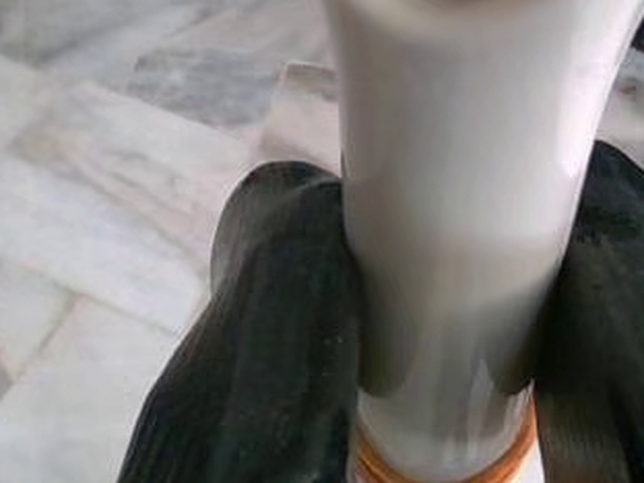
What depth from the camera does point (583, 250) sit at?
3.13 inches

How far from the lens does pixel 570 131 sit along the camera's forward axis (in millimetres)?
66

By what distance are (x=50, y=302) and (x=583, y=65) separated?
0.949 metres

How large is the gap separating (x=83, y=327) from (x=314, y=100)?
0.452 meters

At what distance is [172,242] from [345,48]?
3.143 feet

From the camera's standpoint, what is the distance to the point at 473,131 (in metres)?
0.063

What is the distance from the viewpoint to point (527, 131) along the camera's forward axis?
6.4 cm

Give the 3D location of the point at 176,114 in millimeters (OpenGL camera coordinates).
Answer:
(-196, 173, -1145)

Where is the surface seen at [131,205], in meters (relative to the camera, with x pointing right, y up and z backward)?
(-0.231, 0.046, -1.041)

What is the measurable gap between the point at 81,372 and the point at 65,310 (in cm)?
8.0

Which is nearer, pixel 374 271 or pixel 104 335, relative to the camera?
pixel 374 271

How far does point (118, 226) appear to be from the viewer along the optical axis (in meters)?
1.020

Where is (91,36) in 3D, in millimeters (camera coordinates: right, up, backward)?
(-339, 304, -1242)

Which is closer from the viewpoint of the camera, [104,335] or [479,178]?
[479,178]

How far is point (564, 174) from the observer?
0.226 feet

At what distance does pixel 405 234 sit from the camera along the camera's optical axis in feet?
0.230

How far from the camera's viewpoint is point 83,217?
1027 millimetres

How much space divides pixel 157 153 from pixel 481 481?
3.376ft

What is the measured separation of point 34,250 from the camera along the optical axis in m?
0.995

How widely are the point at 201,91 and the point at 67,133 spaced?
187 millimetres
